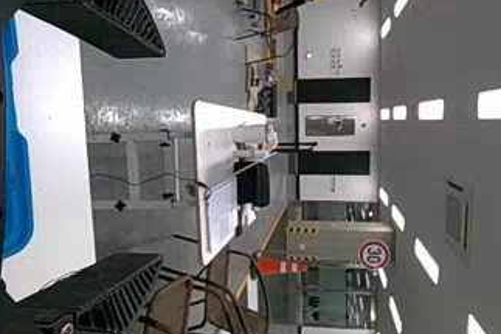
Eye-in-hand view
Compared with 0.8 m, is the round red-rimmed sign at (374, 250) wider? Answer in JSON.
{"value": false}
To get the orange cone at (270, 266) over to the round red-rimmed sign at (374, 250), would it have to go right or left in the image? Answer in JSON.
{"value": "right"}
